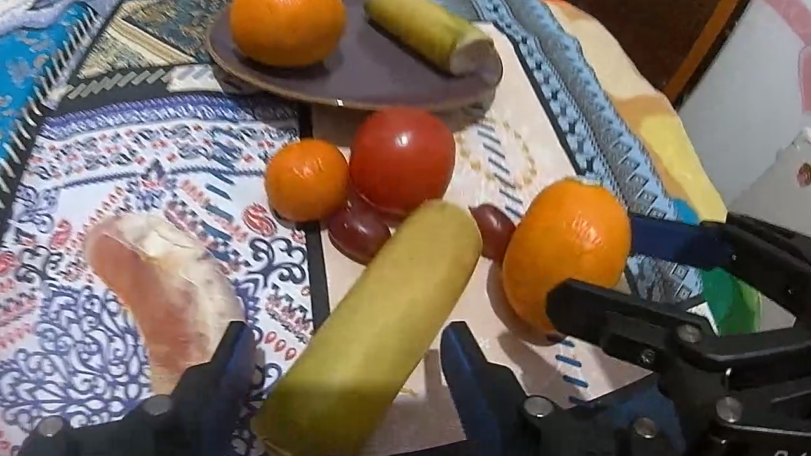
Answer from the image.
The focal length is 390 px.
1. Not the length, the width: how wide is the small mandarin? Use a full sentence.
To fit around the small mandarin, the fingers should spread 35 mm.
2. which is nearer, the pink peeled segment or the brown plate
Use a full sentence.
From the camera's viewpoint, the closer of the pink peeled segment and the brown plate is the pink peeled segment.
3. what depth is the red tomato at
Use a full sentence.
Relative to the camera, the red tomato sits at a depth of 156 mm.
4. How far is the red tomato at (401, 159) to the pink peeled segment at (164, 274)? Use a full sentence.
As the crow flies, the red tomato to the pink peeled segment is 103 mm.
5. What's the z-distance of the small mandarin from the camera? Use a full sentence.
The range from the camera to the small mandarin is 156 mm.
